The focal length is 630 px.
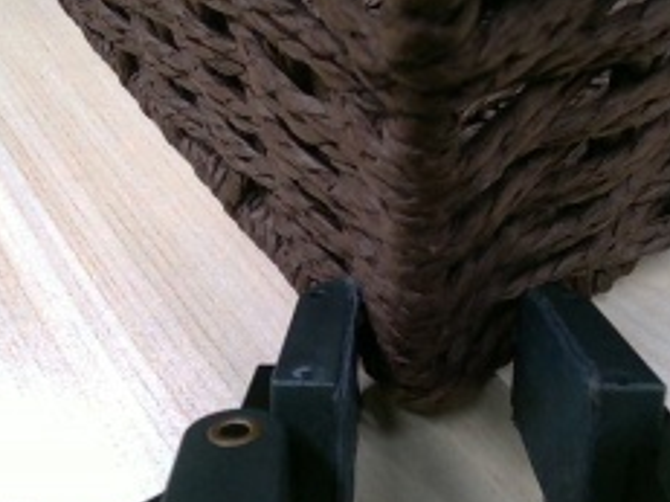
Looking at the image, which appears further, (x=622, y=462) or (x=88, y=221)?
(x=88, y=221)

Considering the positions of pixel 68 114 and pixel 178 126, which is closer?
pixel 178 126

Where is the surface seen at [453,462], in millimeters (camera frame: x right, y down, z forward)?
(20, 35, 102)

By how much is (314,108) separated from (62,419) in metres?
0.076

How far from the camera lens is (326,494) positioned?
0.069 metres

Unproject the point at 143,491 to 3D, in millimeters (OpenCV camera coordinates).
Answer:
(-31, 39, 102)

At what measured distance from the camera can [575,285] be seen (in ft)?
0.310

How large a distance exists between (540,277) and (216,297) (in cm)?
6.3

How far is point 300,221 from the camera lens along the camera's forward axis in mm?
93

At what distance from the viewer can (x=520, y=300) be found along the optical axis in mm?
87

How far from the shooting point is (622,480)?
0.221 ft

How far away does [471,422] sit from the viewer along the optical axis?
0.093 m

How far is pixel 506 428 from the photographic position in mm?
93

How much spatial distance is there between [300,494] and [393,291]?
0.99 inches

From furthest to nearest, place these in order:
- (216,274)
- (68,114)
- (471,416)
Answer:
1. (68,114)
2. (216,274)
3. (471,416)

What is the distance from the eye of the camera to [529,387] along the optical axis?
0.084 m

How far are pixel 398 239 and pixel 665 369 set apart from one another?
0.228 feet

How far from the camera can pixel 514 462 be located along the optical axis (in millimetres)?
100

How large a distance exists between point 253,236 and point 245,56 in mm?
48

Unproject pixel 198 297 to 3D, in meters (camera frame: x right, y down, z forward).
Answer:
(-0.026, 0.009, 0.123)

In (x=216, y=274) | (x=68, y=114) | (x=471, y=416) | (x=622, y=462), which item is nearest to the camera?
(x=622, y=462)

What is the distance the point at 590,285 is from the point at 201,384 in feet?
0.224

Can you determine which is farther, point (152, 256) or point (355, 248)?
point (152, 256)
